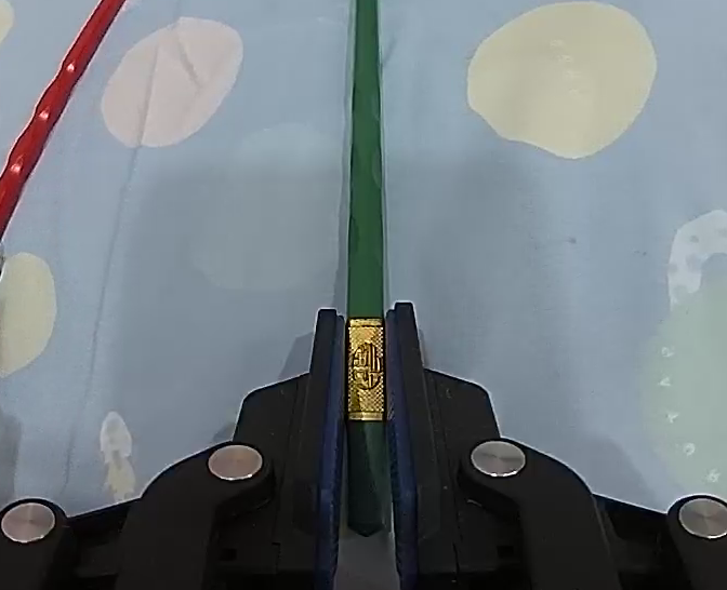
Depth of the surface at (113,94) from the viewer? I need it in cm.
It's roughly 17.9 centimeters from the lens.
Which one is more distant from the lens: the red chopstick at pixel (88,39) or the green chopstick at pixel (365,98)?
The red chopstick, it's more distant.
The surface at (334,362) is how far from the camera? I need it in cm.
About 10.4 centimeters from the camera.
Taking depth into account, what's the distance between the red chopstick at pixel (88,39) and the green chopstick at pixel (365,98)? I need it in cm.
It's about 10.3 centimeters.
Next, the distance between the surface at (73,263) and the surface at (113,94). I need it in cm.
5.5 centimeters
